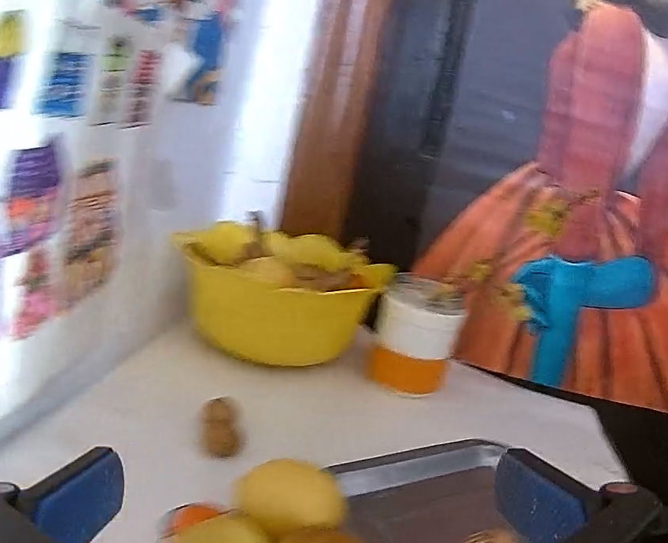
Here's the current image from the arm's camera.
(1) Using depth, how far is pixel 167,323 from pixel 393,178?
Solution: 44.2 cm.
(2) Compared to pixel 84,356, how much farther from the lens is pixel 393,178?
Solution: 46.1 cm.
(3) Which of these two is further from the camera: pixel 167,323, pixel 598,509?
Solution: Pixel 167,323.
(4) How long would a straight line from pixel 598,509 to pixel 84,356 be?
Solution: 40.3 cm.
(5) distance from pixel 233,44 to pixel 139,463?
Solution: 42.7 cm.
